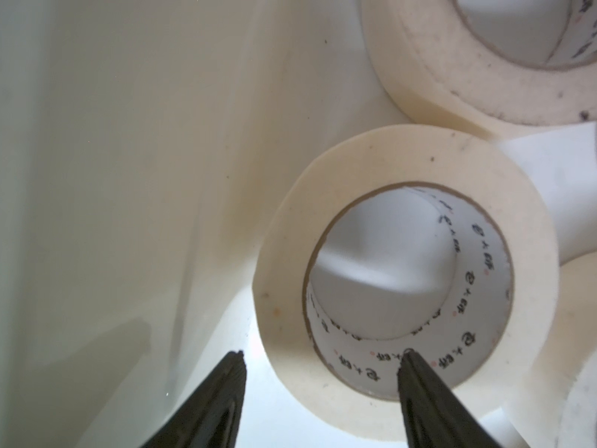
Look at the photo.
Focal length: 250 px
<question>how do i move the hand so it points straight at the art tape at [485, 271], left/right and up/down
Answer in a sentence.</question>
<answer>Go 6.9 centimeters right and 2.3 centimeters up.</answer>
<question>How far forward is the art tape at [485, 271], measured from the fingertips along where the gripper points? Answer in a sentence.</question>
<answer>That'd be 2.3 centimeters.</answer>
